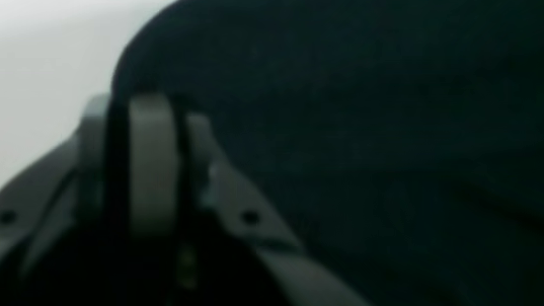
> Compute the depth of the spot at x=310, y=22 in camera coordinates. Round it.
The distance from the camera to the spot at x=310, y=22 comes out to 0.18 metres.
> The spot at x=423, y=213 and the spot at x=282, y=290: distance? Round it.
distance from the spot at x=423, y=213 to the spot at x=282, y=290 is roughly 0.11 metres
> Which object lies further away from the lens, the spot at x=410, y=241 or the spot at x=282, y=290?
In terms of distance to the camera, between the spot at x=410, y=241 and the spot at x=282, y=290 the larger belongs to the spot at x=410, y=241.
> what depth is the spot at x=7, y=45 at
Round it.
Measured from the camera, the spot at x=7, y=45 is 0.18 metres away.
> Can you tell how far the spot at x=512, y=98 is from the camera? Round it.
Along the camera's viewing axis, the spot at x=512, y=98 is 0.19 metres out.
